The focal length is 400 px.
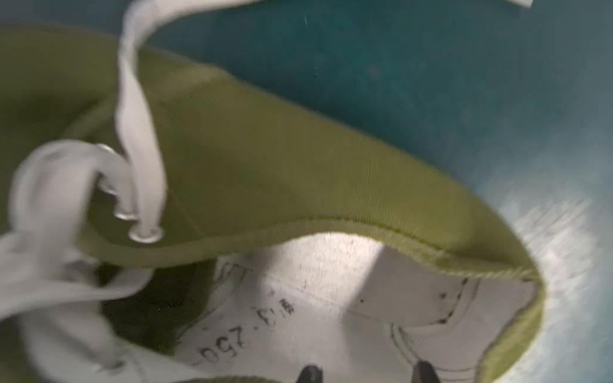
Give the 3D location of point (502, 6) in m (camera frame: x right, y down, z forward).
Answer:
(0.087, -0.077, 0.162)

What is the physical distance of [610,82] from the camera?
0.16 m

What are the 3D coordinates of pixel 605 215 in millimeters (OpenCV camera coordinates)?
(137, 11, 164)

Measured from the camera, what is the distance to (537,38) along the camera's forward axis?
0.528 feet

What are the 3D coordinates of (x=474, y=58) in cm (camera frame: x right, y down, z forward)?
(7.5, -5.6, 16.5)

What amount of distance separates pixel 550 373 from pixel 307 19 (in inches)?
7.39

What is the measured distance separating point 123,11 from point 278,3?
0.07 meters

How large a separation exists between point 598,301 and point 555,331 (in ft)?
0.08

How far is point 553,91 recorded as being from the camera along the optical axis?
0.16 meters

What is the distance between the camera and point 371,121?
0.17 m

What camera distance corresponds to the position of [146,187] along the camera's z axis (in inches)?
4.76

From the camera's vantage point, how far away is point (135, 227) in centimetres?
12.2

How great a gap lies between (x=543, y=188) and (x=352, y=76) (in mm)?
99

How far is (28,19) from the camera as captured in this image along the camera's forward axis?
0.618 ft

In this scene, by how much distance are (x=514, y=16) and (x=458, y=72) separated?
1.35 inches

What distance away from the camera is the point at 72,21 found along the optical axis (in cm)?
18.6

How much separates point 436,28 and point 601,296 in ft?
0.45

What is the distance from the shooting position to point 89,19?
0.609 feet
